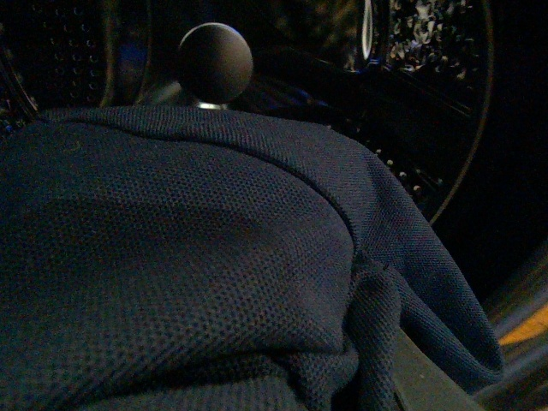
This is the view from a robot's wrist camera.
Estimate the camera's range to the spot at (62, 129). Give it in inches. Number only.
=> 3.1
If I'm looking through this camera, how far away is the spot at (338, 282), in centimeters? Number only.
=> 6.8
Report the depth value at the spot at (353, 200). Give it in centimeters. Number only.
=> 8.2
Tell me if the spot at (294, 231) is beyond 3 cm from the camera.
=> yes
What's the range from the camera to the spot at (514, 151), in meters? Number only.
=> 0.221
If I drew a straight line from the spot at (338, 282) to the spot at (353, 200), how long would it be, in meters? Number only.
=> 0.023
